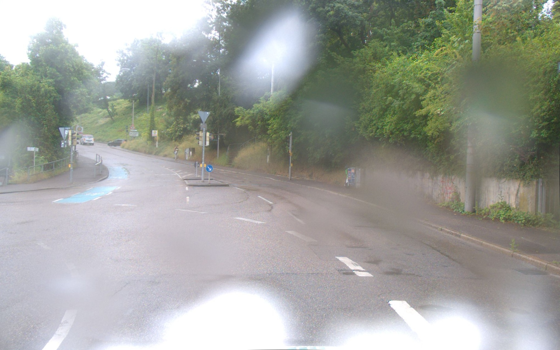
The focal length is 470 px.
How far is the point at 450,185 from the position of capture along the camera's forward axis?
17397 mm

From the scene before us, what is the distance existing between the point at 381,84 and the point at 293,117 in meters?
14.0

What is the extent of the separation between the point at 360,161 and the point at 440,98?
10728 mm

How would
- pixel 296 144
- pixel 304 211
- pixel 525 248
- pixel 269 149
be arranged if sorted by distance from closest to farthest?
pixel 525 248
pixel 304 211
pixel 296 144
pixel 269 149

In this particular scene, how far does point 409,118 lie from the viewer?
1960 cm

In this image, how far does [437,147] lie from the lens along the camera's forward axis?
1806cm

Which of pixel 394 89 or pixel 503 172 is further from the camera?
pixel 394 89

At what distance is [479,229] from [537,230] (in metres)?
1.38

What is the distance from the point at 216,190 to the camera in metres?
24.3

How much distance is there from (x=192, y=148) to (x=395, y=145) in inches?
1569

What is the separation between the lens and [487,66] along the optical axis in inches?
528

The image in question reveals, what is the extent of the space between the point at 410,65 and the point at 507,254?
38.4 ft

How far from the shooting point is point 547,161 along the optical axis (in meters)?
12.7

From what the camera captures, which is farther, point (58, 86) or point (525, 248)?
point (58, 86)

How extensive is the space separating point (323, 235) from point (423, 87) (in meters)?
9.20

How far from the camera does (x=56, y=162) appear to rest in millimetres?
36110

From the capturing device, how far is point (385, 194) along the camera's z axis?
22.6m

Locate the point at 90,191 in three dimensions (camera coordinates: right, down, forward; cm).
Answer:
(-1003, 96, 2431)

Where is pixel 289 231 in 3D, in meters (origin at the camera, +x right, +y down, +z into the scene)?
(0.11, 1.34, 11.17)

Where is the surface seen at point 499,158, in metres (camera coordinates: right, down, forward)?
(6.41, -0.38, 14.03)

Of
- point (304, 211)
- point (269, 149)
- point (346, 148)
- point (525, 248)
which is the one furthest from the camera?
point (269, 149)

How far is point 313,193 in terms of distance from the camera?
2362 centimetres

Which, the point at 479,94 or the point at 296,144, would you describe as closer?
the point at 479,94
